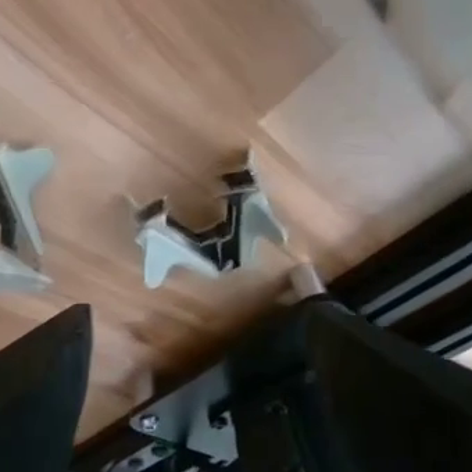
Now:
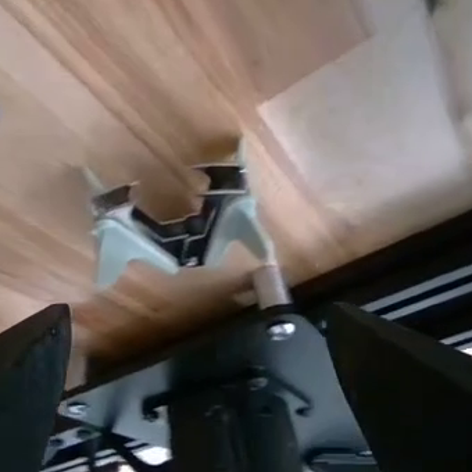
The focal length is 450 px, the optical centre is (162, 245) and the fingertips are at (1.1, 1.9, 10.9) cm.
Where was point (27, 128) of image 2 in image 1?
[78, 168]
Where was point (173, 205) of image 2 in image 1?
[204, 215]
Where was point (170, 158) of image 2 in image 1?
[192, 174]
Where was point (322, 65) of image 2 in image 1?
[303, 80]
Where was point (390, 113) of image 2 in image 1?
[376, 109]
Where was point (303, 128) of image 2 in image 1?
[302, 133]
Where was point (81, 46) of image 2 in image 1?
[110, 97]
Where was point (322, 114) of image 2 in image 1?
[316, 119]
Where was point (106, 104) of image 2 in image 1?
[136, 140]
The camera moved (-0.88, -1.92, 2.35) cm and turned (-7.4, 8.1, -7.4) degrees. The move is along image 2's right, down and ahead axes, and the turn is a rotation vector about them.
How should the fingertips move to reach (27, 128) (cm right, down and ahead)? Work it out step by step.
Match in image 1: (78, 168)
Lens distortion: small
With the camera's turn undone = (78, 168) rotated by (7.4, -8.1, 7.4) degrees = (21, 87)
Disparity in y = 87 − 128 = -41 px
Pixels from centre = 87 − 245 = -158 px
Depth = (focal length × move down − pixels from centre × move ahead) ÷ disparity = (450 × (-1.92) − (-158) × 2.35) ÷ (-41) = (-864 − (-371.3)) ÷ (-41) = -492.7 ÷ (-41) = 12.0 cm
Right of the camera = (x − centre x) × depth ÷ focal length = (27 − 162) × 12.0 ÷ 450 = -3.6 cm
Down from the camera = (y − centre y) × depth ÷ focal length = (128 − 245) × 12.0 ÷ 450 = -3.1 cm
From the fingertips = (right, down, depth) − fingertips = (-3.6, -3.1, 12.0) − (1.1, 1.9, 10.9) = (-4.7, -5.0, 1.1) cm
Between the fingers? no
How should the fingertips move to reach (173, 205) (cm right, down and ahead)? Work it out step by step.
Match in image 1: (204, 215)
Lens distortion: small
With the camera's turn undone = (204, 215) rotated by (7.4, -8.1, 7.4) degrees = (148, 158)
Disparity in y = 158 − 205 = -47 px
Pixels from centre = 158 − 245 = -87 px
Depth = (focal length × move down − pixels from centre × move ahead) ÷ disparity = (450 × (-1.92) − (-87) × 2.35) ÷ (-47) = (-864 − (-204.45)) ÷ (-47) = -659.55 ÷ (-47) = 14.0 cm
Right of the camera = (x − centre x) × depth ÷ focal length = (173 − 162) × 14.0 ÷ 450 = 0.3 cm
Down from the camera = (y − centre y) × depth ÷ focal length = (205 − 245) × 14.0 ÷ 450 = -1.2 cm
From the fingertips = (right, down, depth) − fingertips = (0.3, -1.2, 14.0) − (1.1, 1.9, 10.9) = (-0.8, -3.1, 3.1) cm
Between the fingers? no
